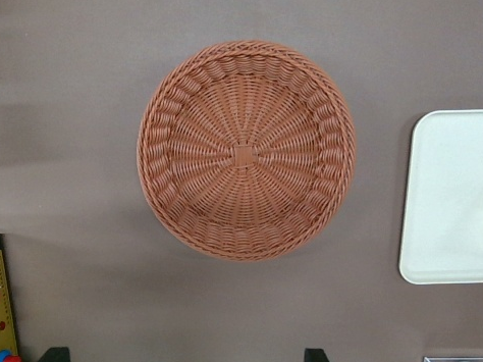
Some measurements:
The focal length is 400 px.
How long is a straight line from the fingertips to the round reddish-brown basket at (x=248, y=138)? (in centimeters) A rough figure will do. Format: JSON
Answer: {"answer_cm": 44}
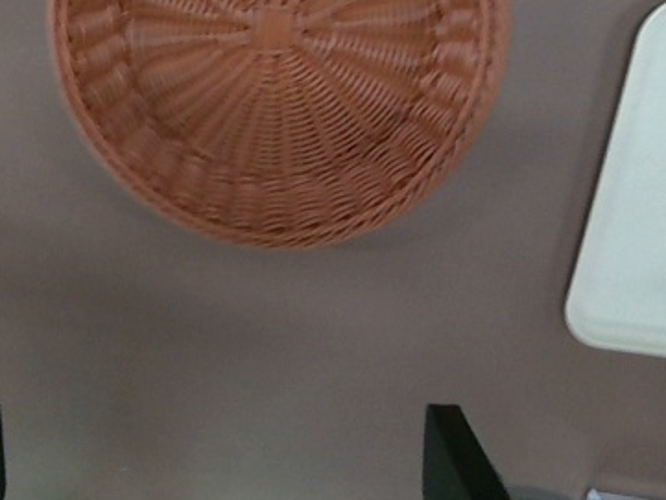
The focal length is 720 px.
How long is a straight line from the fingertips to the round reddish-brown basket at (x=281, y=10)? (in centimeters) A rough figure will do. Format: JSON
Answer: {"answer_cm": 37}
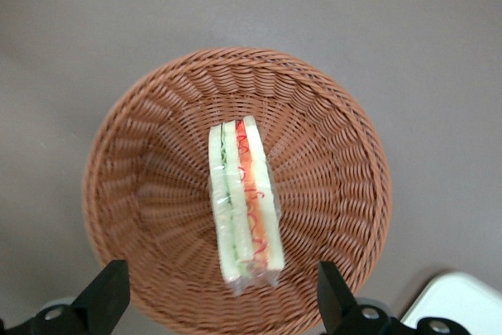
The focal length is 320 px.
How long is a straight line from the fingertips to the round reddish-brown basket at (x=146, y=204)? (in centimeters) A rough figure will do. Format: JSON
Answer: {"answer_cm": 21}
